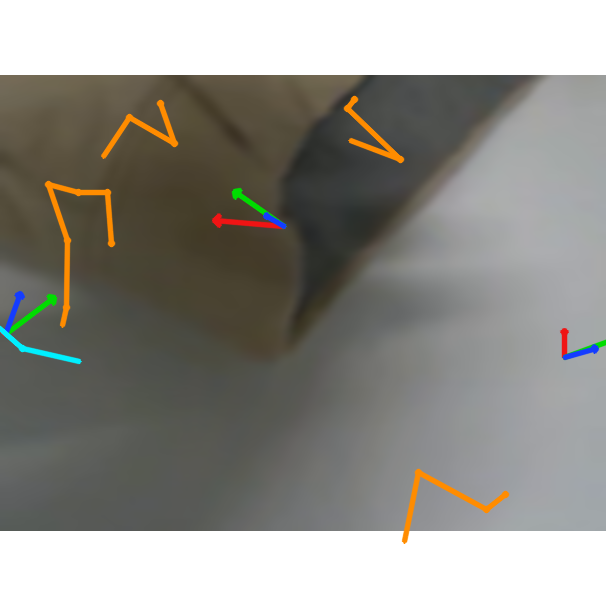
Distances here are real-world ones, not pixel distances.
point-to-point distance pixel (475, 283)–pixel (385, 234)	3.3 cm
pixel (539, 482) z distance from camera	21.6 cm
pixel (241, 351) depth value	18.7 cm
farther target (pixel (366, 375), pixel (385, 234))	Pixel (385, 234)
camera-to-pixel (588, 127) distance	36.5 cm
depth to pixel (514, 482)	21.2 cm
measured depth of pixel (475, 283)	24.8 cm
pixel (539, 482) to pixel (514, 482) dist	0.9 cm
